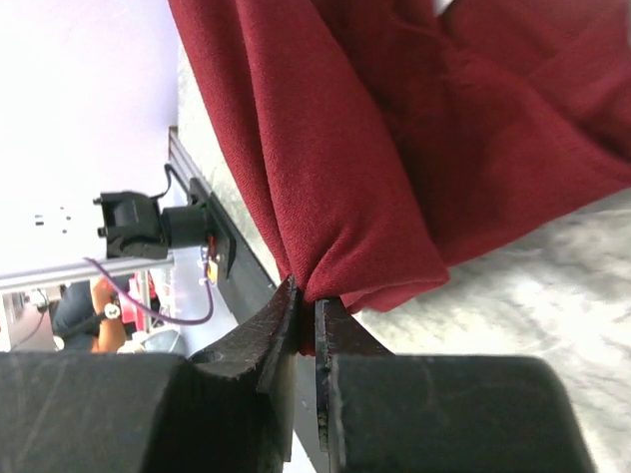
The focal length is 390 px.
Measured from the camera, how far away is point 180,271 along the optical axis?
0.876 m

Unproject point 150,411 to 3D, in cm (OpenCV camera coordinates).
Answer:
(-1.3, 1.4, 3.1)

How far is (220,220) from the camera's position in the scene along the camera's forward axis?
1.799 feet

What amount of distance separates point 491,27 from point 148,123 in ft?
2.361

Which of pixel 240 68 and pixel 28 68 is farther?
pixel 28 68

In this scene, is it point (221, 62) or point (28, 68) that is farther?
point (28, 68)

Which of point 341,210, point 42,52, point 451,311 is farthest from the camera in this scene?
point 42,52

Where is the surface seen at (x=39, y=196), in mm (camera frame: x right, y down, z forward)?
(-513, -75, 732)

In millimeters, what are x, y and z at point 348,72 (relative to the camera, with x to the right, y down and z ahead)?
(14, -71, 168)

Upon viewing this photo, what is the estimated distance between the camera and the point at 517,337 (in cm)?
18.3

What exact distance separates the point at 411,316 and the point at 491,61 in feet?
0.489

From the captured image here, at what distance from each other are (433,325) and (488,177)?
0.096 meters

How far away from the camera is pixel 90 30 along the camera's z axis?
24.85 inches

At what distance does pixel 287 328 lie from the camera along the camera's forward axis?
3.66 inches

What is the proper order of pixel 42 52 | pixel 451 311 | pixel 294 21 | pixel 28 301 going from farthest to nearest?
1. pixel 28 301
2. pixel 42 52
3. pixel 451 311
4. pixel 294 21

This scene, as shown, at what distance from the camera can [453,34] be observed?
0.613ft

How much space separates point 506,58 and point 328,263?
0.395 ft

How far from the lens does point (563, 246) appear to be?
0.160 m

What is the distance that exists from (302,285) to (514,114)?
0.118 meters

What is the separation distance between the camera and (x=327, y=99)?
160 millimetres

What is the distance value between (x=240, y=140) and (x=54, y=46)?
25.38 inches

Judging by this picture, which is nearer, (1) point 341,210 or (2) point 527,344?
(1) point 341,210

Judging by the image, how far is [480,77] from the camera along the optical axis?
6.93 inches
